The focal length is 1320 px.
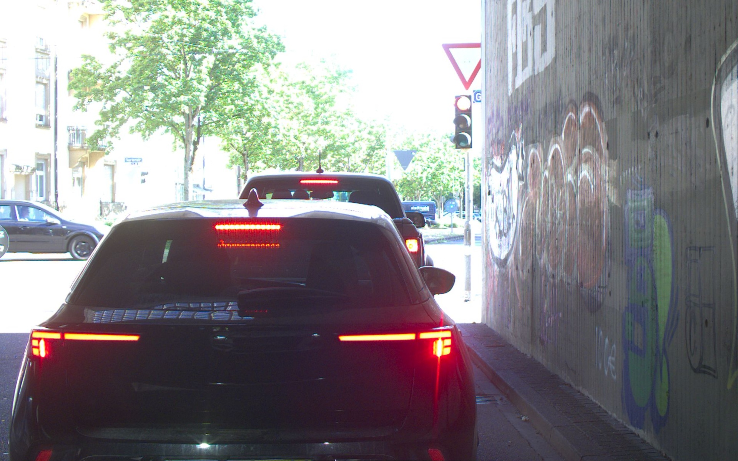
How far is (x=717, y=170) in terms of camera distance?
21.6ft

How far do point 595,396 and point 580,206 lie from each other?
1524 millimetres

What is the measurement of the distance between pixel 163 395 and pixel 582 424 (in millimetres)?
4822

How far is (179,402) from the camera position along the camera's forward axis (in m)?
4.69

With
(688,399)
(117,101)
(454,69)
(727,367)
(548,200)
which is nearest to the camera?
(727,367)

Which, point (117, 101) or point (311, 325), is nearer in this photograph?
point (311, 325)

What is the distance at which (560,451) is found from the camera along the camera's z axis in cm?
847

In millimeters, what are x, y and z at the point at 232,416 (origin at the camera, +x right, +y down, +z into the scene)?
(-464, 654, 4545)

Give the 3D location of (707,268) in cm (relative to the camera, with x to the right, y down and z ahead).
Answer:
(176, 22, 681)

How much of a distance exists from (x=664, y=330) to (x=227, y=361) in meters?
3.74

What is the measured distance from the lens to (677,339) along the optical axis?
24.2 ft

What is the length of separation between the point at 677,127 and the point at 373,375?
3.43 metres

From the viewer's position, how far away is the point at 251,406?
15.0 ft

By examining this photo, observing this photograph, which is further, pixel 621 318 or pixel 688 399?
pixel 621 318

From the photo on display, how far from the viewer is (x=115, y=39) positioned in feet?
218

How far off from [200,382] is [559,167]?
7.18m

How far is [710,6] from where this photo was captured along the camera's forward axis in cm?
673

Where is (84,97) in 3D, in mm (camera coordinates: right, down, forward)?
(-13385, -6065, 62565)

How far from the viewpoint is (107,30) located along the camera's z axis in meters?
65.1

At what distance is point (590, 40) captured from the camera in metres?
9.88

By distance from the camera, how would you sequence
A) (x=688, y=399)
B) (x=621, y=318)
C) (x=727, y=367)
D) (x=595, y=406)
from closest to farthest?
1. (x=727, y=367)
2. (x=688, y=399)
3. (x=621, y=318)
4. (x=595, y=406)

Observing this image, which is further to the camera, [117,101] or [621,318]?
[117,101]

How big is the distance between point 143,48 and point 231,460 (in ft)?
188
